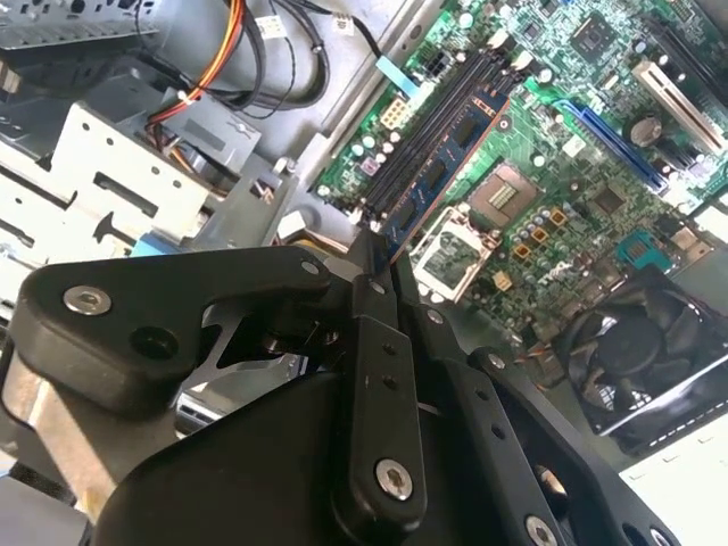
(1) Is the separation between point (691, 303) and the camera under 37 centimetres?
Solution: Yep.
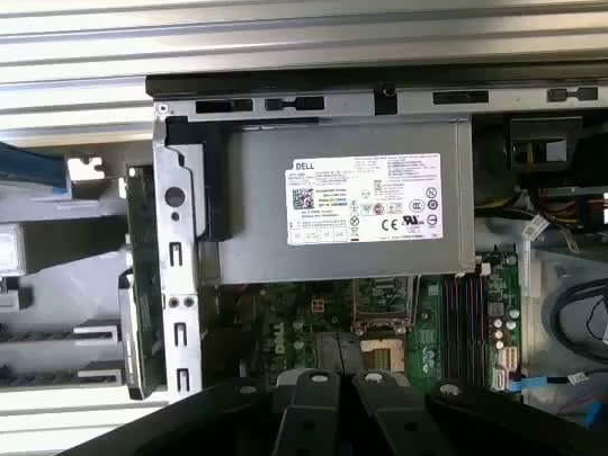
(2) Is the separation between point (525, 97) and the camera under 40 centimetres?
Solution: Yep.
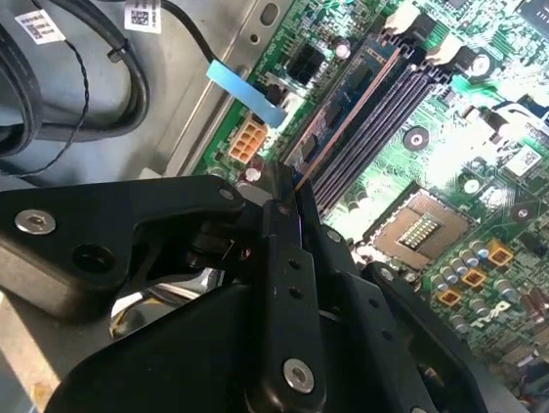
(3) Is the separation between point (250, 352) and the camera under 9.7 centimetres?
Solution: Yep.
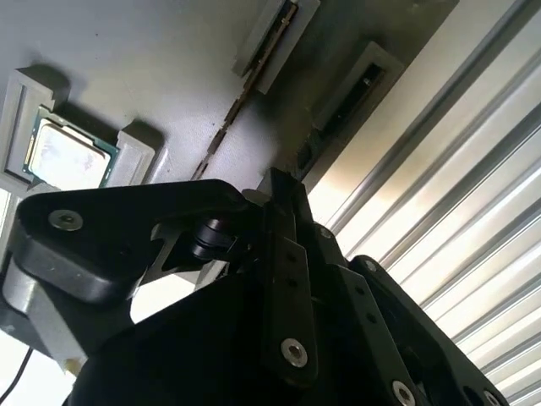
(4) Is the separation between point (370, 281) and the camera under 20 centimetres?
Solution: Yep.
